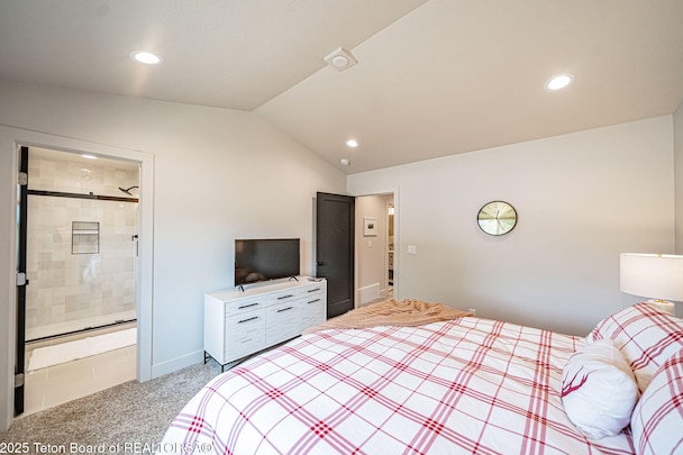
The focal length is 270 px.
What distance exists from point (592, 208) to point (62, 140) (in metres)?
4.61

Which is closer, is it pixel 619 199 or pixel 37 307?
pixel 619 199

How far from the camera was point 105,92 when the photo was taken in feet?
7.42

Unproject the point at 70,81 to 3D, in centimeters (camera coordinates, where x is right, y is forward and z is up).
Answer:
(-197, 199, 106)

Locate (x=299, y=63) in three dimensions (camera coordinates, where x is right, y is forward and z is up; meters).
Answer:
(-0.34, 2.18, 1.33)

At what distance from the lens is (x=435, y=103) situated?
8.36ft

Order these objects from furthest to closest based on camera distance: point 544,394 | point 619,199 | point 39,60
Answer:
point 619,199
point 39,60
point 544,394

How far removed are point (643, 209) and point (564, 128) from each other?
988mm

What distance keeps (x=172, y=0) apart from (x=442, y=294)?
3.68m

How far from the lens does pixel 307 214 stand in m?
3.93

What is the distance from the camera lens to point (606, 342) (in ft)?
3.98

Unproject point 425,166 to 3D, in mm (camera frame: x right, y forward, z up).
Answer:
(1172, 3678, 840)

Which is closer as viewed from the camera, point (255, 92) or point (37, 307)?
point (255, 92)

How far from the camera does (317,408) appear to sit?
1032 mm

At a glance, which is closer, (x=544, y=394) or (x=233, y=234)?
(x=544, y=394)

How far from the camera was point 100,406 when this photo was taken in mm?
2109

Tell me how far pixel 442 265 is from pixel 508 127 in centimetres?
177

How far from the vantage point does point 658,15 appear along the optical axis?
149 centimetres

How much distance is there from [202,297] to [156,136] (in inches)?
64.6

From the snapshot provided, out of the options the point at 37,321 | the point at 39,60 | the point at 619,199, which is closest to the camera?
the point at 39,60

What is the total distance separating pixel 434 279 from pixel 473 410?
2.66 meters

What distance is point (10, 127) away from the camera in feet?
6.15

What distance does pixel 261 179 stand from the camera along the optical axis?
3.36m
